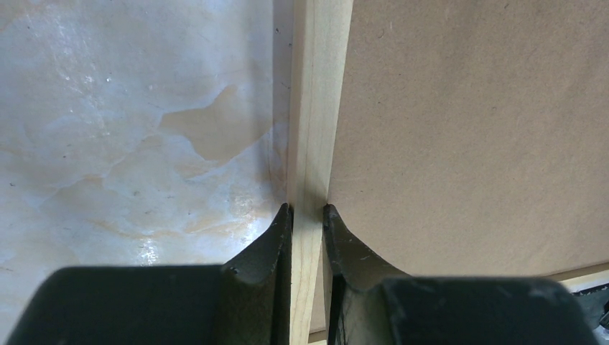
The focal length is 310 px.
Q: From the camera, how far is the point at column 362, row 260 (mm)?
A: About 82 mm
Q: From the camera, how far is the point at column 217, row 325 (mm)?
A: About 33 mm
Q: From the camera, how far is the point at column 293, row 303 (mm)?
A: About 185 mm
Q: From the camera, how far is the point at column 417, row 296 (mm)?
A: About 33 mm
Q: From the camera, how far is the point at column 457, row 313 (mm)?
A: About 31 mm
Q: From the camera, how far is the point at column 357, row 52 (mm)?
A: About 114 mm
